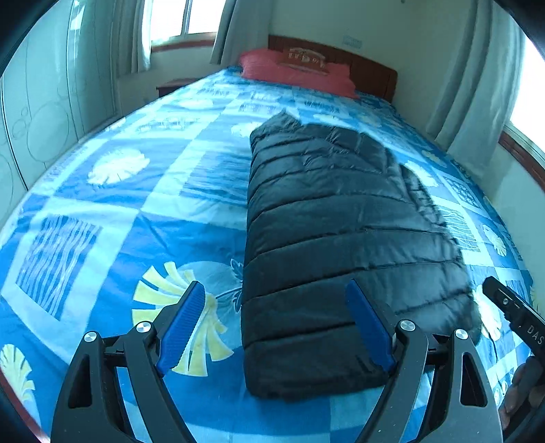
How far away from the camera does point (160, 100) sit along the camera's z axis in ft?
2.17

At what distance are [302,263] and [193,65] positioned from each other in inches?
82.27

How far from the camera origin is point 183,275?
8.10 inches

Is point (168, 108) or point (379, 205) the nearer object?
point (379, 205)

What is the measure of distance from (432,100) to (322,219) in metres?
1.47

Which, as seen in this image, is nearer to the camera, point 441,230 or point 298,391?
point 298,391

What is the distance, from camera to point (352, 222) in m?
0.17

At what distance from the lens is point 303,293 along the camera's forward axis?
0.14 metres

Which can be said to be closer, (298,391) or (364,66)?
(298,391)

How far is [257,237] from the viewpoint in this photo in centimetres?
18.9

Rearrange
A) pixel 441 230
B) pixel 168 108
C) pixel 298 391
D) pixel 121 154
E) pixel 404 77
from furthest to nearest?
1. pixel 404 77
2. pixel 168 108
3. pixel 121 154
4. pixel 441 230
5. pixel 298 391

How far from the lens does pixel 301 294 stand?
14.0 centimetres

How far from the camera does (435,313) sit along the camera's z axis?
0.11m

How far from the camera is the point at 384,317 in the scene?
74mm

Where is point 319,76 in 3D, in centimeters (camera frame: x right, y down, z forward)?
(31.7, -100.1, 116.8)

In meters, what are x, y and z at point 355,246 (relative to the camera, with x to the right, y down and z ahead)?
(0.064, 0.019, 0.151)

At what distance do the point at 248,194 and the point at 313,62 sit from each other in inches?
56.01

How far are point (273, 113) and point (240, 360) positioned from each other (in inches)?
26.75

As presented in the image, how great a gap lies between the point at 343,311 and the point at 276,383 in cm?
6.4

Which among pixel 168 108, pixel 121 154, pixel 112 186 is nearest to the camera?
pixel 112 186

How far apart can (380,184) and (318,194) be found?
0.08 meters

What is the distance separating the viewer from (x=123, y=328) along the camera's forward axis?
14.7 cm

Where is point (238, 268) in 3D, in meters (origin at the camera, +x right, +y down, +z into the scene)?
(-0.038, 0.052, 0.226)
